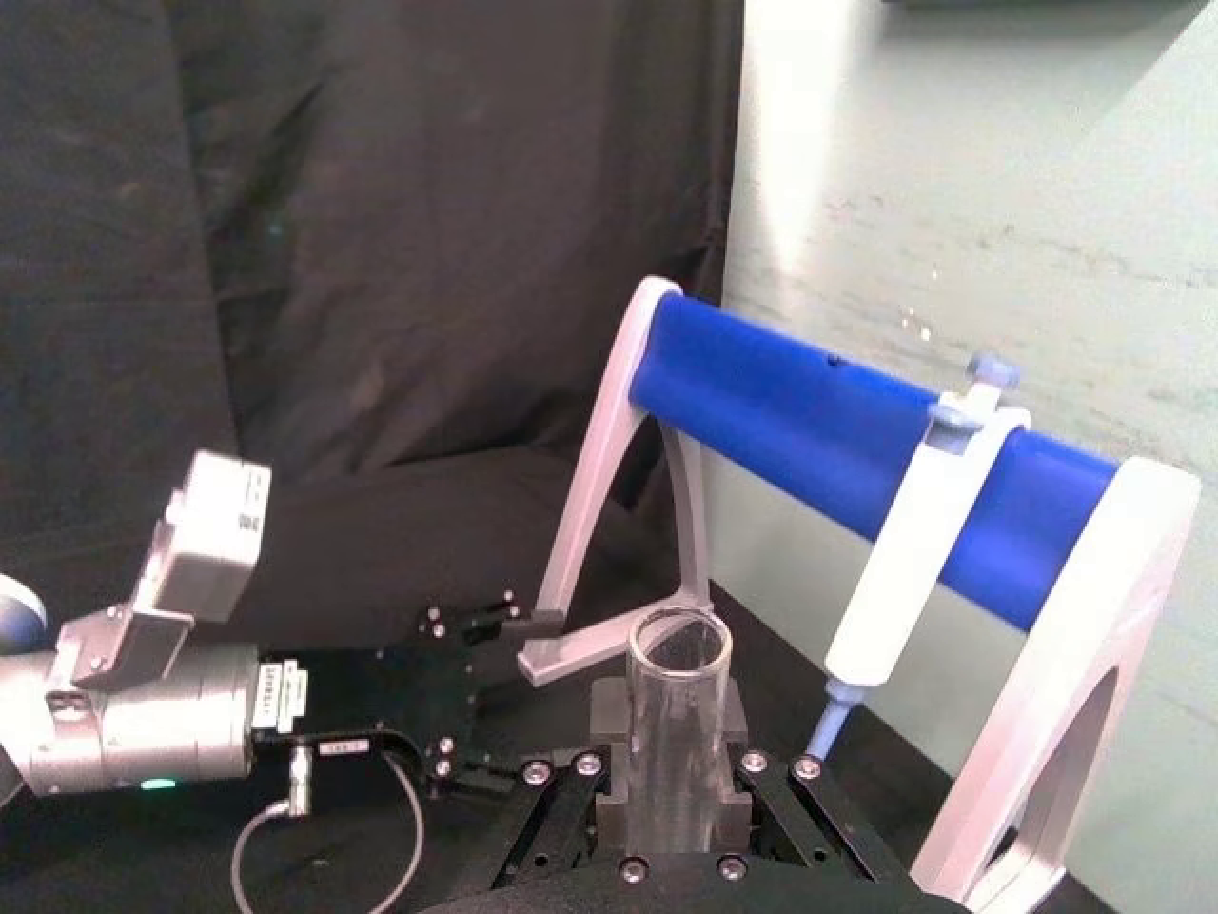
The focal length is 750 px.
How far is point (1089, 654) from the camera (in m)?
0.259
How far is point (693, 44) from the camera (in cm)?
72.5
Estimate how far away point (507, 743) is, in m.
0.483
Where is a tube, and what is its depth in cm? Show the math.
Pixel: (670, 722)
Opposite edges: (631, 729), (723, 731)
Apparent size = √((723 − 631)² + (731 − 729)²) = 92 px
True size ≈ 1.6 cm
Depth = focal length × true size / apparent size = 750 × 1.6 / 92 = 13.0 cm
